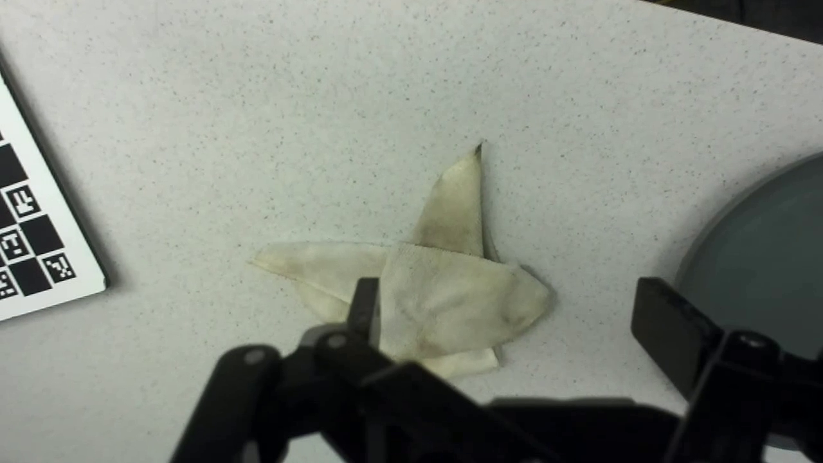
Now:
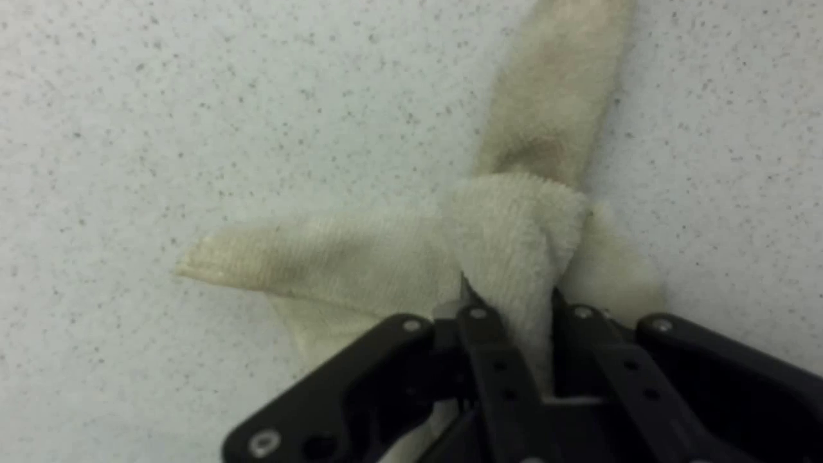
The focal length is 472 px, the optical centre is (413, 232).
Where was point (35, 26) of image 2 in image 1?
[223, 201]
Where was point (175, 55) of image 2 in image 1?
[281, 210]
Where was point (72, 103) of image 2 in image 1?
[238, 231]
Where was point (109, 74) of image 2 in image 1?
[253, 219]
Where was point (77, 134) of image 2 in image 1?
[240, 243]
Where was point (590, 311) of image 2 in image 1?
on the gripper
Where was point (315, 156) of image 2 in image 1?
[344, 250]
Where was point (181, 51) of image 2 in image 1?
[284, 209]
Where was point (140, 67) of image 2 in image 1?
[266, 215]
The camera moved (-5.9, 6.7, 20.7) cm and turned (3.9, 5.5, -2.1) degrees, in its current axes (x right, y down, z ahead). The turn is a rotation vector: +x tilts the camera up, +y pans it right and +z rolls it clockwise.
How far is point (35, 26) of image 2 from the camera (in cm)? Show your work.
In image 1: (223, 201)
Lens distortion: small
Corrected for the turn = (223, 201) rotated by (-3.9, -5.5, 2.1) degrees = (169, 224)
Disparity in y = 224 − 26 = 198 px
Pixels from centre = 224 − 232 = -8 px
Depth = (focal length × move down − pixels from centre × move ahead) ÷ disparity = (472 × 6.7 − (-8) × 20.7) ÷ 198 = (3162.4 − (-165.6)) ÷ 198 = 3328 ÷ 198 = 16.8 cm
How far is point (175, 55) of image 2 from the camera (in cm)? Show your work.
In image 1: (281, 210)
Lens distortion: small
Corrected for the turn = (281, 210) rotated by (-3.9, -5.5, 2.1) degrees = (231, 236)
Disparity in y = 236 − 55 = 181 px
Pixels from centre = 236 − 232 = 4 px
Depth = (focal length × move down − pixels from centre × move ahead) ÷ disparity = (472 × 6.7 − 4 × 20.7) ÷ 181 = (3162.4 − 82.8) ÷ 181 = 3079.6 ÷ 181 = 17.0 cm
